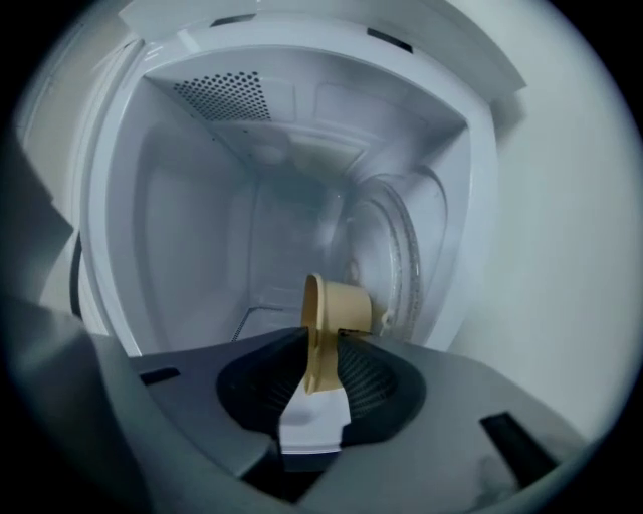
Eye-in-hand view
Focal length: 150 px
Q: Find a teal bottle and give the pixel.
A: Not visible.
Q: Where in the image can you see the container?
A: (334,320)
